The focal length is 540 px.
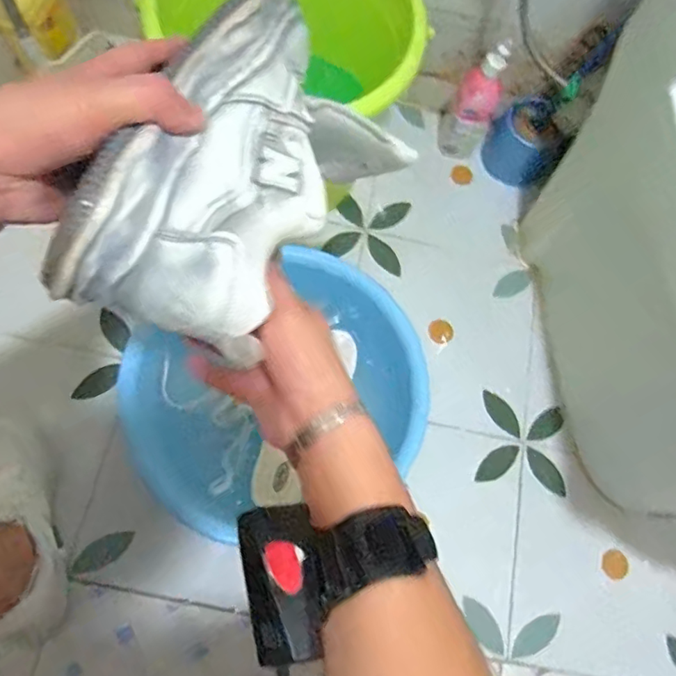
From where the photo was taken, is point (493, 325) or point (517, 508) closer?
point (517, 508)

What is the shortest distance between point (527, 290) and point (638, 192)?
218 mm

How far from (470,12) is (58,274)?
83.0cm

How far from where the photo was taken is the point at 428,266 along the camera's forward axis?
93.1 cm

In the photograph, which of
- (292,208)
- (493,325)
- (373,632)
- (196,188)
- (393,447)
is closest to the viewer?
(373,632)

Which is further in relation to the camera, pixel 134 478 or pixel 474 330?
pixel 474 330

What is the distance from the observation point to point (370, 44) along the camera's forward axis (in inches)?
32.49

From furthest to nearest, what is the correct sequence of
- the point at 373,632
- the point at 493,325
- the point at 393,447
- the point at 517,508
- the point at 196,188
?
1. the point at 493,325
2. the point at 517,508
3. the point at 393,447
4. the point at 196,188
5. the point at 373,632

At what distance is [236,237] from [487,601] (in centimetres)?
68.6

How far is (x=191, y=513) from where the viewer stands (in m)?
0.751

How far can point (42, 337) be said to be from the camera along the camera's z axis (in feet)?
2.615

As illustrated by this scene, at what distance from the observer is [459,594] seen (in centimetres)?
76.9

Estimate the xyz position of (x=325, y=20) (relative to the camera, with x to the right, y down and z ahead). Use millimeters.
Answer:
(-19, -465, 797)

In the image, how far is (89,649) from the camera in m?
0.665

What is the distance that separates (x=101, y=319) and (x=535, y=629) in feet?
2.538

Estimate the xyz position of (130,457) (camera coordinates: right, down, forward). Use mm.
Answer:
(-286, 165, 749)

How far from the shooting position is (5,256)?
32.27 inches

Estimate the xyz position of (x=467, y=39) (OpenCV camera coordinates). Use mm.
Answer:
(210, -485, 882)

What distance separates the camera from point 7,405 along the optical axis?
745mm

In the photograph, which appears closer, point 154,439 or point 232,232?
point 232,232

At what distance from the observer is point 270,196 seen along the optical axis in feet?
1.041

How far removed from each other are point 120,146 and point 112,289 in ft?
0.238

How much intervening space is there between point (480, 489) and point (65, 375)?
24.57 inches
